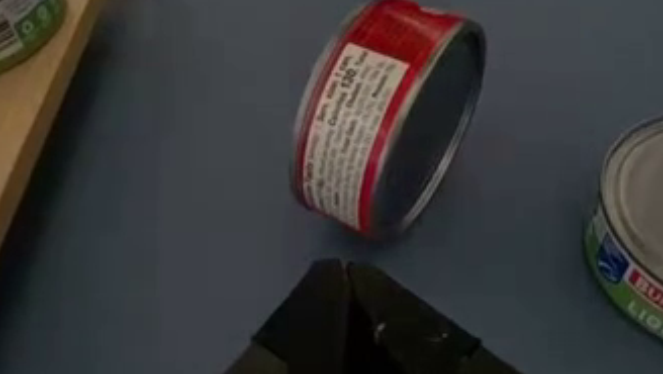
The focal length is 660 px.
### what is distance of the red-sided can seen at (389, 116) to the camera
It's 20.0 cm away.

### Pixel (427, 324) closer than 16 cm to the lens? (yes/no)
Yes

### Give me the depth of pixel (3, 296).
Somewhere near 25.6 cm.

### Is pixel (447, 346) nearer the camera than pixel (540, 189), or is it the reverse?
Pretty sure it's pixel (447, 346).

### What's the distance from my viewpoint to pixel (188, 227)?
The depth is 27.1 cm.

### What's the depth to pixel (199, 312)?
It's roughly 24.6 cm from the lens.

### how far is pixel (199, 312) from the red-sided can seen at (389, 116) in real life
Around 10.7 cm, point to point.

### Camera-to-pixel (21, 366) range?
Somewhere near 23.6 cm.

